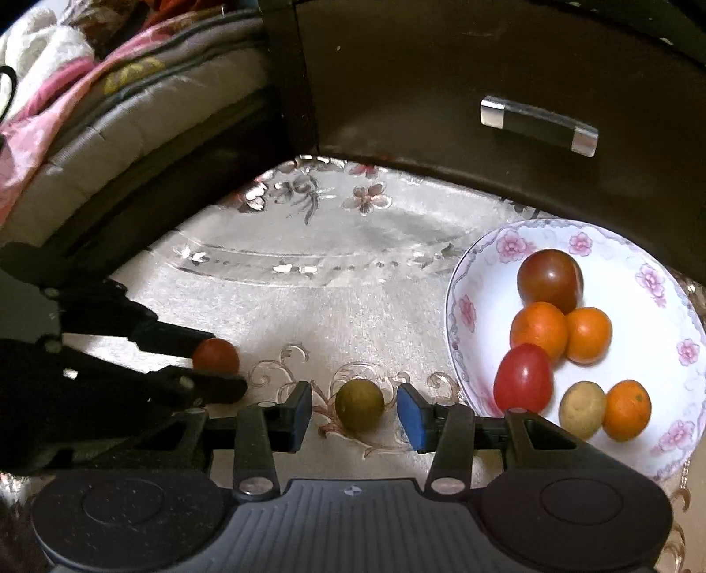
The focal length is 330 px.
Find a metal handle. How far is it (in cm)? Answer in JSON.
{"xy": [552, 128], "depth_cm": 17.0}
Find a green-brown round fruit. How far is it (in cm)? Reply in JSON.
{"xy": [358, 399], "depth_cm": 15.1}
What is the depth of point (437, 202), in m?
0.259
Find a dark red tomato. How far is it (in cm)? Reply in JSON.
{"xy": [525, 377], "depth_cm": 12.6}
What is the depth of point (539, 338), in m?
0.138
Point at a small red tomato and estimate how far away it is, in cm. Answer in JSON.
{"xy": [214, 357], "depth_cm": 16.4}
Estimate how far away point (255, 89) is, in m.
0.302
